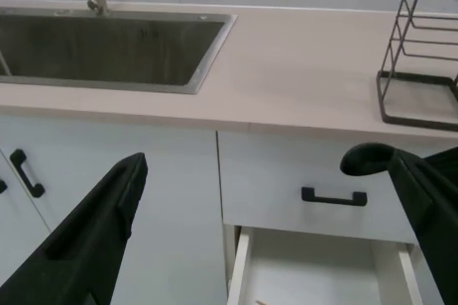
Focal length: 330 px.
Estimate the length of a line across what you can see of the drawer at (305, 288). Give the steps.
Real size ≈ 31.5 cm
Endpoints: (231, 281), (420, 300)
Size in the image = √((420 - 231)² + (300 - 281)²) = 190 px
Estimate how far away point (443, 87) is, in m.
0.50
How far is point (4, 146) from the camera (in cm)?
52.6
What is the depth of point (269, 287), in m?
0.68
